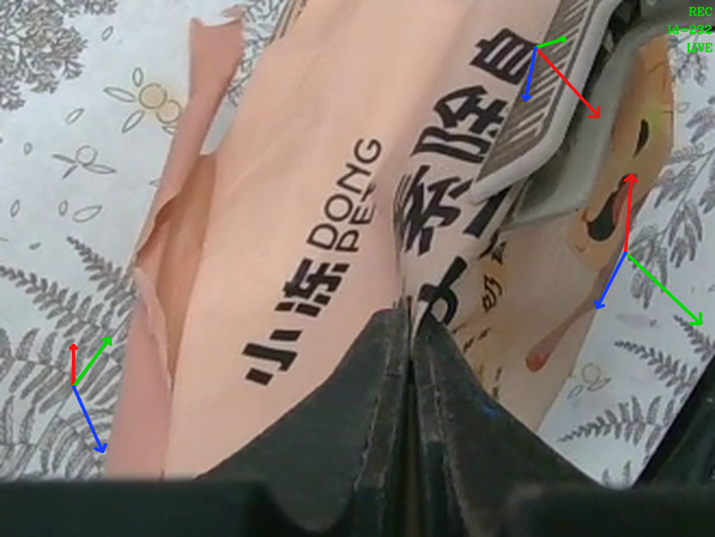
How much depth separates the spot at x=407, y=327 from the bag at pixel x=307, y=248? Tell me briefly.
By about 1.9 in.
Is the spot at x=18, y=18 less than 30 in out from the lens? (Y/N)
Y.
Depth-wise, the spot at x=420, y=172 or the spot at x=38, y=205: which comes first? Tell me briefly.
The spot at x=420, y=172, I think.
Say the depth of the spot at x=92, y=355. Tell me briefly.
About 11.8 in from the camera.
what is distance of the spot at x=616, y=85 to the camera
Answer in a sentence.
It's roughly 6.3 in from the lens.
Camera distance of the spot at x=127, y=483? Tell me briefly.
Maybe 1.4 in.
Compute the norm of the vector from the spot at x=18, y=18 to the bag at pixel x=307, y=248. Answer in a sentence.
It's about 7.3 in.
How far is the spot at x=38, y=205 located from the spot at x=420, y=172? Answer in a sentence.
The distance is about 7.3 in.
